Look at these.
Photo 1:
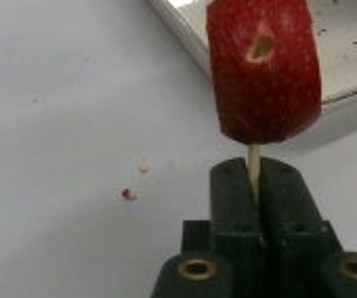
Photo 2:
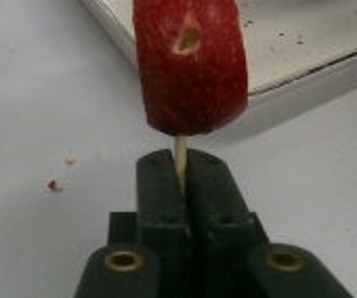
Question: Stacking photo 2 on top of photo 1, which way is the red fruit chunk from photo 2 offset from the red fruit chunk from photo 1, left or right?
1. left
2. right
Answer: 1.

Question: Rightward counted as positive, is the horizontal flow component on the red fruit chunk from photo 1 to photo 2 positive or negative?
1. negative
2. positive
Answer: 1.

